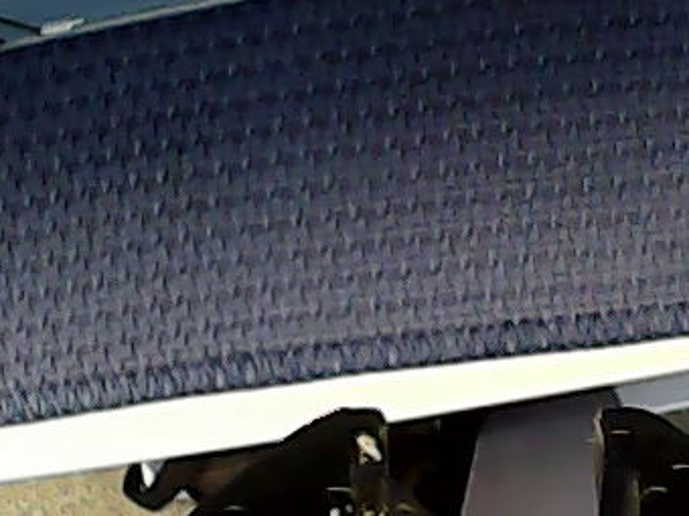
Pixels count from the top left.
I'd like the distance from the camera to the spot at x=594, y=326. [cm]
roughly 23.8cm

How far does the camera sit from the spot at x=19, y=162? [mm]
roughly 244mm

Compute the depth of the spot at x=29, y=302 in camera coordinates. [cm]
roughly 25.0cm

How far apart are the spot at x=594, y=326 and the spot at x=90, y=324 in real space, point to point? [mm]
roughly 92mm

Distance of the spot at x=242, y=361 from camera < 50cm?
yes

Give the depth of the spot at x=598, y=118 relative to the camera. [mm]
roughly 230mm

